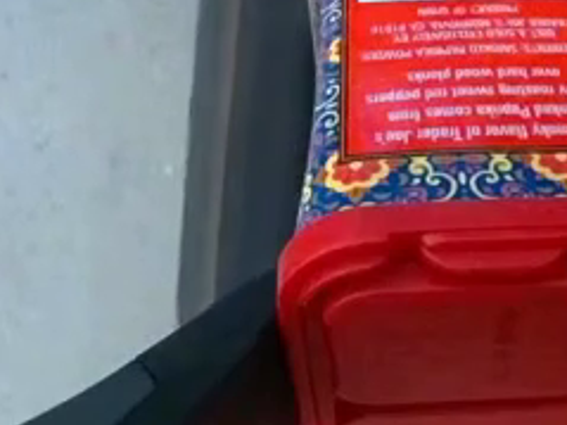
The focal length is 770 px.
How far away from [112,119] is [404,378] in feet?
3.77

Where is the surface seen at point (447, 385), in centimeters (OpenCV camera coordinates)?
(1.9, 2.0, 8.6)

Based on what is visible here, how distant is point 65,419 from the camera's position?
0.219 feet

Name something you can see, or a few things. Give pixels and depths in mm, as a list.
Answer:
- box (478, 188): 78 mm

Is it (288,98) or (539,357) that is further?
(288,98)

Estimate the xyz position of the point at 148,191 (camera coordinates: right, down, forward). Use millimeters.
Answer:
(-193, -33, 1187)

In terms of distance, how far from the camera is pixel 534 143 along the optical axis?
0.08 metres

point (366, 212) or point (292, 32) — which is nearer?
point (366, 212)

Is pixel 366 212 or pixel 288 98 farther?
pixel 288 98

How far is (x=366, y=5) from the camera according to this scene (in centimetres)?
10.4

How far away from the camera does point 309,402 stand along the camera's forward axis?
0.09m

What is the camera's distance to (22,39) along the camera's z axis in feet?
4.02

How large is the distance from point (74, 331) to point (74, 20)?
46.8 cm

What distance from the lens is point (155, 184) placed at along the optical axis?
1.18 metres

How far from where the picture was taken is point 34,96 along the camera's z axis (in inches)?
48.39

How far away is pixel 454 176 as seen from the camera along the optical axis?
0.262ft

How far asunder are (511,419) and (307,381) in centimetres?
2.5

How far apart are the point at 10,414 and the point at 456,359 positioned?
4.309ft
